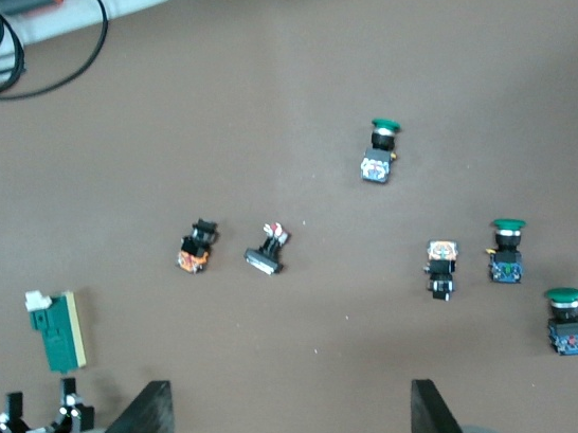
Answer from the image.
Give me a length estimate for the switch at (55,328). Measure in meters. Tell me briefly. The length of the switch at (55,328) is about 0.124 meters.
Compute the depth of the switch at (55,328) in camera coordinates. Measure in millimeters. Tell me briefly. Seen from the camera, the switch at (55,328) lies at a depth of 623 millimeters.
